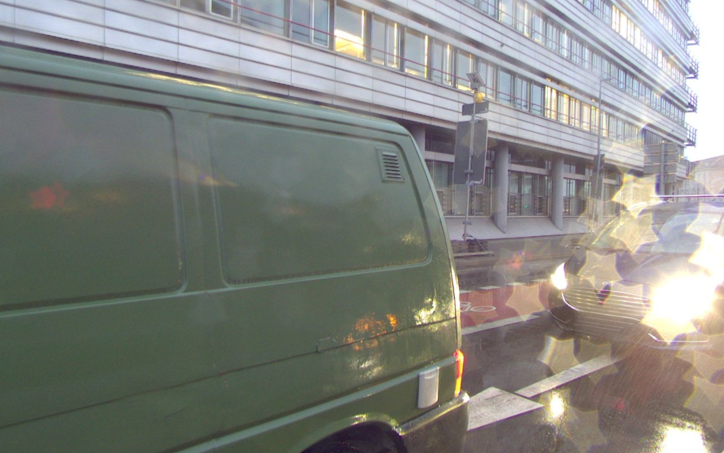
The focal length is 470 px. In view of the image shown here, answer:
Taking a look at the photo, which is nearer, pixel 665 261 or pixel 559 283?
pixel 665 261

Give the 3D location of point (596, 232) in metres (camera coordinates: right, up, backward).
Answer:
(3.09, -0.07, -6.24)

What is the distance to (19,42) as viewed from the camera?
1.20m

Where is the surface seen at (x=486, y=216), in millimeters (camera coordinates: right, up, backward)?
(5578, 448, -21248)

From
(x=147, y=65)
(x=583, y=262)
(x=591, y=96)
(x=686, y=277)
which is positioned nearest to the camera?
(x=147, y=65)

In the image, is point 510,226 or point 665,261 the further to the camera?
point 510,226

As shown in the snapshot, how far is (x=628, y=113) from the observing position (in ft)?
100

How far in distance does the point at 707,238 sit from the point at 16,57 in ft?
24.5

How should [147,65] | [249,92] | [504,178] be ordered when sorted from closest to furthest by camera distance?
[147,65] < [249,92] < [504,178]

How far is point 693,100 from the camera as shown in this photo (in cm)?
4414

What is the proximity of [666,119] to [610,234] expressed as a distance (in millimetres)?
37714

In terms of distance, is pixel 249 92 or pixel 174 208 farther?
pixel 249 92

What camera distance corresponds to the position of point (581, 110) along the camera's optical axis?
25.7 m

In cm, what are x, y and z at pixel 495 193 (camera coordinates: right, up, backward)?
(612, 146, -2172)

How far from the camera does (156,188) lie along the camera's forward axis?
4.03 feet

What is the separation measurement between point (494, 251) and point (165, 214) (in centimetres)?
1529

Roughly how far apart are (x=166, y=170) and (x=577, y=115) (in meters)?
26.7

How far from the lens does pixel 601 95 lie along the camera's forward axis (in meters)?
27.5

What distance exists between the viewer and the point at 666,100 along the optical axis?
1465 inches

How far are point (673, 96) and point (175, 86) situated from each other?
46596 millimetres

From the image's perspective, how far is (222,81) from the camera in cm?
157

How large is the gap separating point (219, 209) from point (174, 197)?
0.21m

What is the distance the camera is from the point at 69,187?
110 cm
